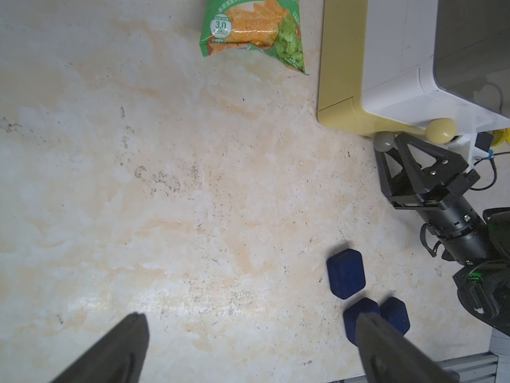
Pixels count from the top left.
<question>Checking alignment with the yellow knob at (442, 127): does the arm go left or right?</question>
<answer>right</answer>
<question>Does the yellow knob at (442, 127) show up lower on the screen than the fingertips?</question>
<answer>no</answer>
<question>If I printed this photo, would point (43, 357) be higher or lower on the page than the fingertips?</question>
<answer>lower</answer>
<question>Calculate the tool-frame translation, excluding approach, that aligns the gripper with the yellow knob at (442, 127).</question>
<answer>right by 8.8 in and up by 1.3 in</answer>
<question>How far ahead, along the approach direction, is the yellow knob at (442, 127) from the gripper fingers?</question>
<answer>about 7.8 in</answer>
